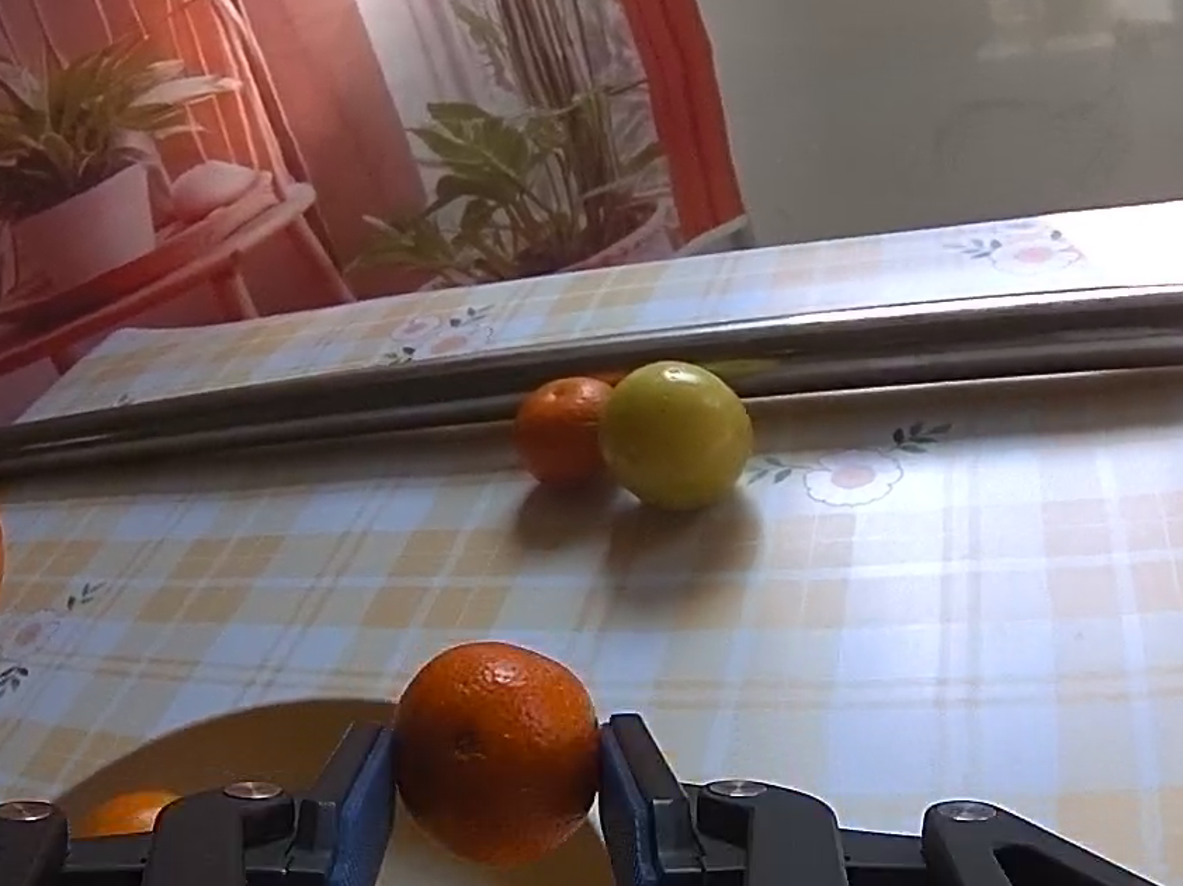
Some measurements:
> Turn this picture upside down. Is the small orange near (492, 729) then on the left or right of the round yellow-green fruit near (672, 431)?
Right
> With the camera turned upside down around its lens axis, which side of the round yellow-green fruit near (672, 431) would the small orange near (492, 729) be on, left or right?
Right
